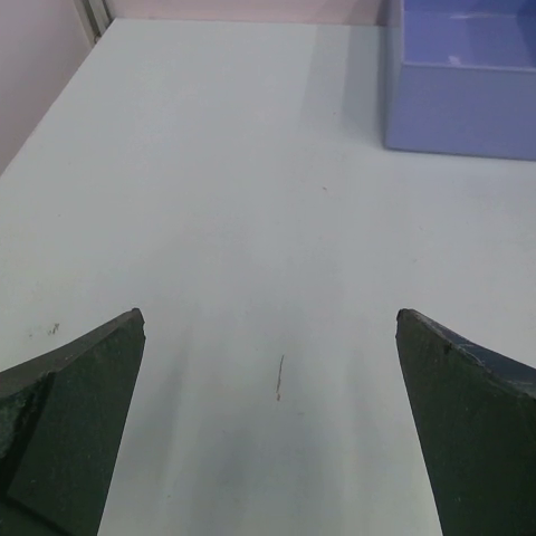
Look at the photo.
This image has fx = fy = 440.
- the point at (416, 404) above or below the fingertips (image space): below
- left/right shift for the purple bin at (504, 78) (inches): 5.9 right
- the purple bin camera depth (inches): 10.9
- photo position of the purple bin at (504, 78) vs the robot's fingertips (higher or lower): higher
